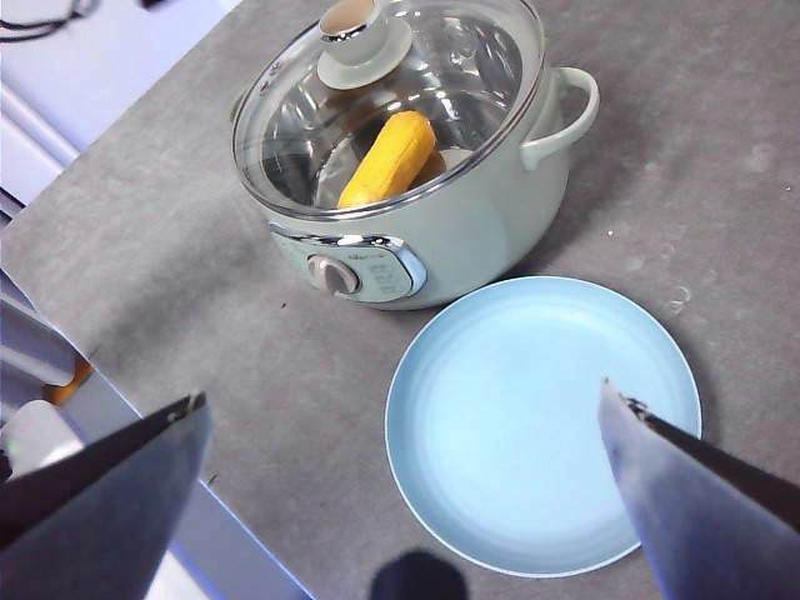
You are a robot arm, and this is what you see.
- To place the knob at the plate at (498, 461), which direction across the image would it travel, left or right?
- Right
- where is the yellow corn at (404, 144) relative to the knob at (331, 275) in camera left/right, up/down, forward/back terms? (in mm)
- 50 mm right, 106 mm up and 53 mm forward
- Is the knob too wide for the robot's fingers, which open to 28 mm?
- Yes
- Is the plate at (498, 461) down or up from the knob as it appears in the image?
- Down
